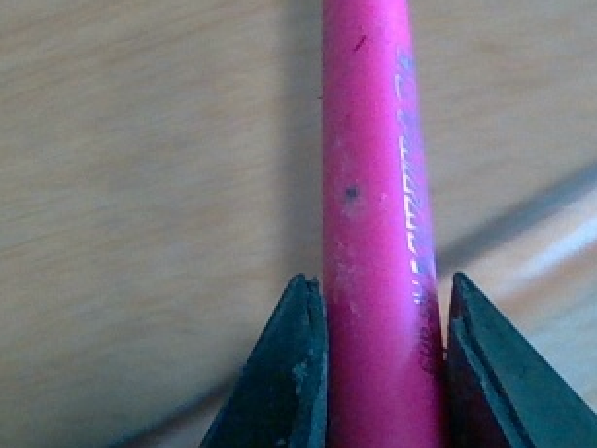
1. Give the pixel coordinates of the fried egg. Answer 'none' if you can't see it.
none
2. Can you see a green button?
No.
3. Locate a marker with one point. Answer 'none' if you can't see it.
(370, 224)
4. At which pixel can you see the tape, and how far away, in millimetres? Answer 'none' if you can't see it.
none
